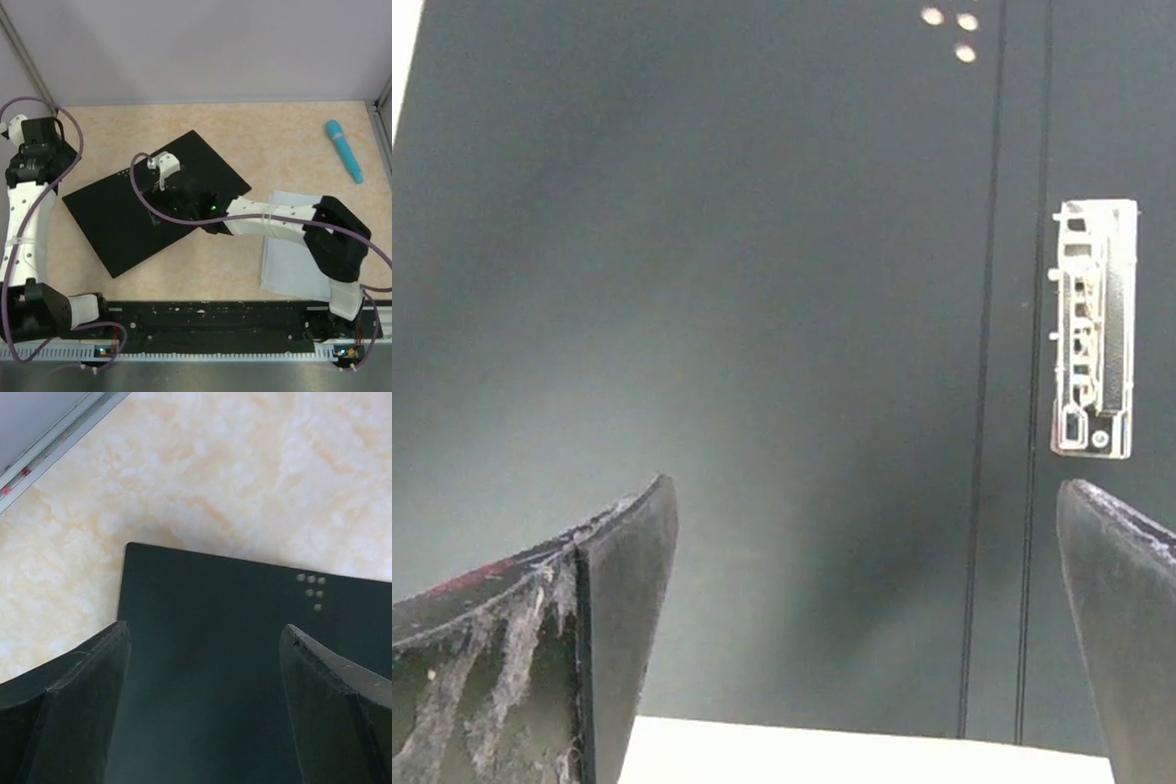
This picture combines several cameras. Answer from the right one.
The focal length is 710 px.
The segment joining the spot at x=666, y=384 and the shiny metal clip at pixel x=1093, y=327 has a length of 16.6 centimetres.
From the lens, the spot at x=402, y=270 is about 33.6 centimetres away.
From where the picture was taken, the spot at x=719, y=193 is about 30.1 centimetres away.
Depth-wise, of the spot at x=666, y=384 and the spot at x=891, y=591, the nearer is the spot at x=891, y=591.
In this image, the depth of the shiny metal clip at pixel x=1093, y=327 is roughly 24.8 centimetres.
